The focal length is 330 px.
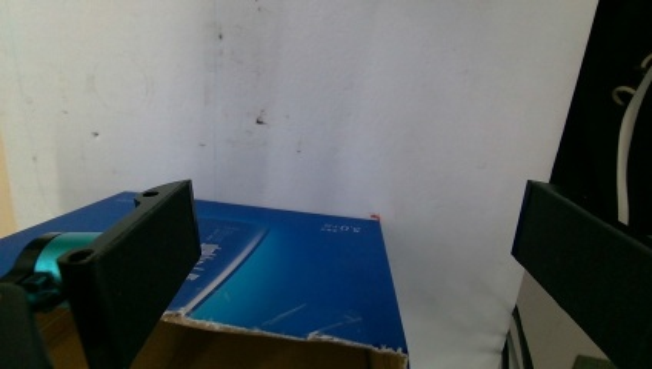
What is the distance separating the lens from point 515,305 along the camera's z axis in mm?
327

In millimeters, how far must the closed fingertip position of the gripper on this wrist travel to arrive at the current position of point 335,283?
98

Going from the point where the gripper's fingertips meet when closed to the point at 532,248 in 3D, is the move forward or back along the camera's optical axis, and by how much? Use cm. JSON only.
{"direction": "back", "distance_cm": 2.1}

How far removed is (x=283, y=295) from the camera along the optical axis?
180 mm

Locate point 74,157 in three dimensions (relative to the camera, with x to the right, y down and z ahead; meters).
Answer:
(-0.235, -0.025, 0.309)

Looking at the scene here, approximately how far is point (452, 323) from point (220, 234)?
24.5 centimetres

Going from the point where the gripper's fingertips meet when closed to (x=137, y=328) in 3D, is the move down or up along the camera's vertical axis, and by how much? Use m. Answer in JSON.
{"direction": "down", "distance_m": 0.023}

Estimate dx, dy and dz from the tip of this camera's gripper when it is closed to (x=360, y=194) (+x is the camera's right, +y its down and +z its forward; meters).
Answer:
(0.022, 0.002, 0.190)

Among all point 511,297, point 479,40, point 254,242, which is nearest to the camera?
point 254,242

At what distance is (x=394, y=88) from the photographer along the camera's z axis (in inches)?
10.94

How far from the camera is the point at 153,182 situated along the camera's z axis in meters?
0.31

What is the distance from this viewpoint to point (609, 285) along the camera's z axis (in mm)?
69

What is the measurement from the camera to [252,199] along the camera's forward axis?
1.018 ft

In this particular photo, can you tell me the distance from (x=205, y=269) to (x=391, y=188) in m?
0.17

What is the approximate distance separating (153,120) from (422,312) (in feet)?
1.03

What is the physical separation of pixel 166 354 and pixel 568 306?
247 mm

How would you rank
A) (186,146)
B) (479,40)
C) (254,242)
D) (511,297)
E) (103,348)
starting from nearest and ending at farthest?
(103,348)
(254,242)
(479,40)
(186,146)
(511,297)

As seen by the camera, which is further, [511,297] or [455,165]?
[511,297]

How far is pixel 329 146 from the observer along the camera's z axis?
0.29m

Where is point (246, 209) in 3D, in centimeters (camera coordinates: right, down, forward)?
(-7.2, 2.3, 30.2)

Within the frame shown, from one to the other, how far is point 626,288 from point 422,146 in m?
0.23

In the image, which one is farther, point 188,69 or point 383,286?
point 188,69

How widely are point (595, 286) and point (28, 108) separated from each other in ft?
1.34

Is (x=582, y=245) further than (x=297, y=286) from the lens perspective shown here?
No

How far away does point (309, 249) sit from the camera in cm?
23.6

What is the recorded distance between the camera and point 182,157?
11.94 inches

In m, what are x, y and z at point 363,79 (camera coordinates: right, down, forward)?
(0.031, -0.088, 0.277)
